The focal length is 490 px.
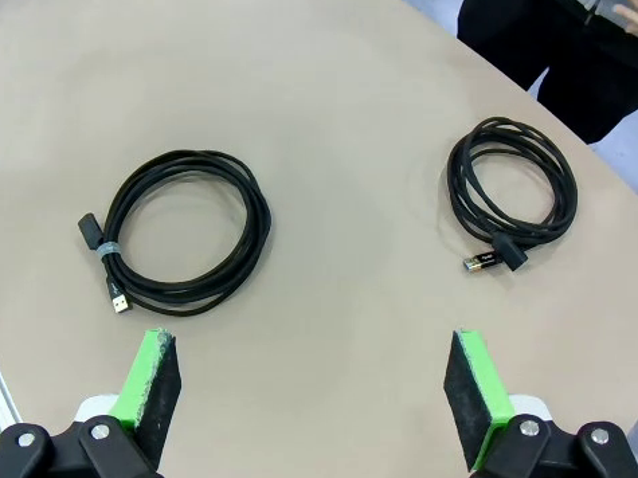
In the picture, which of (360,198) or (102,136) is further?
(102,136)

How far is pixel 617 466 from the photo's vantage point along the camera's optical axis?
83 mm

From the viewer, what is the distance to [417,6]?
193.0 cm

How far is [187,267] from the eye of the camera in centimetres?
40.1

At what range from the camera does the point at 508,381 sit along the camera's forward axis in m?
0.360

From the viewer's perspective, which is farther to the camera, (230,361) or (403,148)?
(403,148)

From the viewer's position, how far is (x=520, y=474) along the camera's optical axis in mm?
84

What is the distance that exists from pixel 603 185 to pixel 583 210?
0.152 feet

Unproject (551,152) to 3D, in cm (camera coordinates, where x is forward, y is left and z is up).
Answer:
(44.6, -23.4, 8.5)

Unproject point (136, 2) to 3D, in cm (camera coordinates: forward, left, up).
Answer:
(57.0, 24.4, 31.9)

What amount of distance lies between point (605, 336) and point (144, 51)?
1.883ft

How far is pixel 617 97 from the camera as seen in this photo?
26.29 inches

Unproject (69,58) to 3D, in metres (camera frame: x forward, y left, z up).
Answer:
(0.522, 0.310, 0.224)

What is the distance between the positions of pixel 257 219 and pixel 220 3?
13.03 inches

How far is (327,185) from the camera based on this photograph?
439 millimetres

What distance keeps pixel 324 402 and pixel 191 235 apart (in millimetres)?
181

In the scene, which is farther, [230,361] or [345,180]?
[345,180]

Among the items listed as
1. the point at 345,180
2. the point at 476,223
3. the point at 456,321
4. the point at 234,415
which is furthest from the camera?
the point at 345,180

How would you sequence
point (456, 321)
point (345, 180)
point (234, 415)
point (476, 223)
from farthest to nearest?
point (345, 180), point (476, 223), point (456, 321), point (234, 415)

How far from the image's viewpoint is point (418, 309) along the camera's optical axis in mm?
387

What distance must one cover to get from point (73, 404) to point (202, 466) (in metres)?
0.118

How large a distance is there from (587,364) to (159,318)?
1.192 ft

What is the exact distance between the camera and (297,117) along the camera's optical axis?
0.475 m
